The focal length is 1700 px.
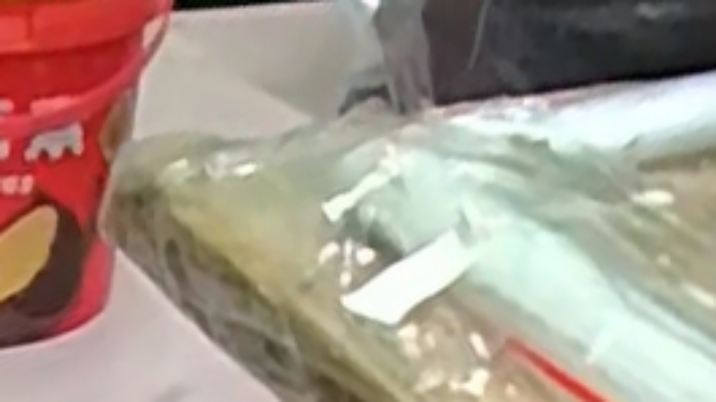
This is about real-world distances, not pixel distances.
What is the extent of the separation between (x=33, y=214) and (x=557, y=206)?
10.16 inches

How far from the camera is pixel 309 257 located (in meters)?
0.325

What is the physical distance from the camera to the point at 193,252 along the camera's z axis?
344mm

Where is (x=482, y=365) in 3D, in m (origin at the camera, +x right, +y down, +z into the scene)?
(0.021, 0.028, 0.290)

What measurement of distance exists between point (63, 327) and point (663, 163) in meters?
0.266

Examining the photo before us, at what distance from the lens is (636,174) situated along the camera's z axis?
0.364 m

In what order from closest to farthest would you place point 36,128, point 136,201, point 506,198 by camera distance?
point 506,198 < point 136,201 < point 36,128

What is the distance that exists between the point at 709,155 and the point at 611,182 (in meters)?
0.045

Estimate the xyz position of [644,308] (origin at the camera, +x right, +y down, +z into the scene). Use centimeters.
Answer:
(4.7, 1.8, 28.7)

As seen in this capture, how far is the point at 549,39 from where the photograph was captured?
49.0cm

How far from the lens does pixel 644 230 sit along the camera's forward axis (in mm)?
331

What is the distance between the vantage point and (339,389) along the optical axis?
30.1cm

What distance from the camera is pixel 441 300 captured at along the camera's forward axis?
305mm

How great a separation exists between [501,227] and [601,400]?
0.170 feet

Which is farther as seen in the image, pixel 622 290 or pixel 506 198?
pixel 506 198

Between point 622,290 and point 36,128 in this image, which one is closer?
point 622,290

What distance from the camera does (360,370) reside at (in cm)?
29.8

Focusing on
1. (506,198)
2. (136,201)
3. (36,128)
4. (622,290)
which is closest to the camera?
(622,290)

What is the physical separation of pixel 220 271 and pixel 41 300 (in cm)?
24.0

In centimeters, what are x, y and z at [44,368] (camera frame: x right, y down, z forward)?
(-10.5, 5.6, 56.4)

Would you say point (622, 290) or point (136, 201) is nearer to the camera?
point (622, 290)

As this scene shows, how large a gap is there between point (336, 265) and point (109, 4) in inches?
9.08

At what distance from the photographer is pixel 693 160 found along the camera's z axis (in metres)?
0.384
